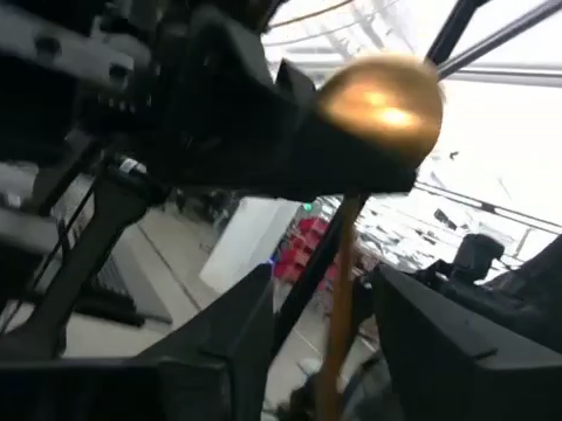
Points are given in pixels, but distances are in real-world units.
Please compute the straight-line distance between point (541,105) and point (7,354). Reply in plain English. Around 348.5 cm, point to point.
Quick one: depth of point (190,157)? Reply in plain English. Approximately 13.4 cm.
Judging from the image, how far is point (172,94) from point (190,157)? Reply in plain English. Somewhere around 2.2 cm.
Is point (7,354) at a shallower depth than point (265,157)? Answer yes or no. no
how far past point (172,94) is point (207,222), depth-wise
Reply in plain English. It's 602.1 cm farther away.
